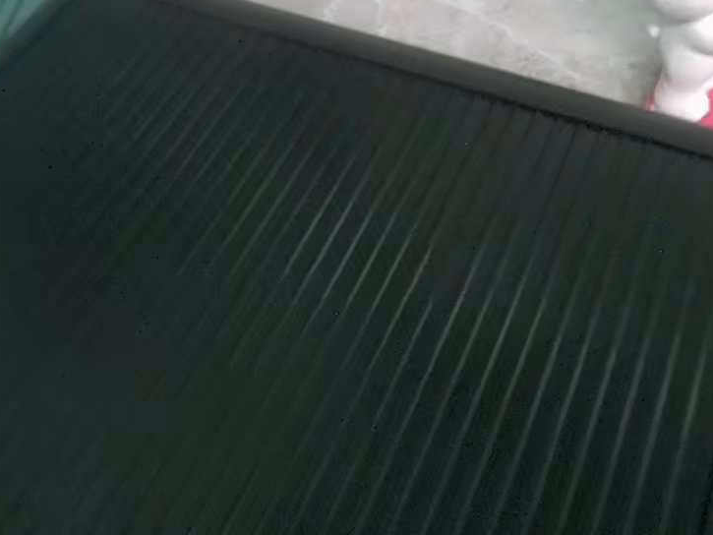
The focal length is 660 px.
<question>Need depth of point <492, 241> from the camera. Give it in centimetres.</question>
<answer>13.4 cm</answer>
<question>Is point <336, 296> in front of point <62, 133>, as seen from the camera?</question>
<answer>yes</answer>
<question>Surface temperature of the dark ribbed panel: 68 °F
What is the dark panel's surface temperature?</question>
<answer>The dark panel's surface temperature is 68 °F.</answer>
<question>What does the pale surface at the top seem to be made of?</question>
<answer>It looks like marble or a marble-patterned material.</answer>
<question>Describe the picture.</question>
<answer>A dark panel with fine parallel ridges fills most of the view, with a pale grey marbled surface beyond its edge, a white lumpy object with a bit of red at the top right, and a patch of teal at the top left.</answer>
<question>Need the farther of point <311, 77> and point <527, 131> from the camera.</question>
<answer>point <311, 77></answer>
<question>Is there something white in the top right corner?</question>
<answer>Yes, there is a white, rounded, lumpy object there.</answer>
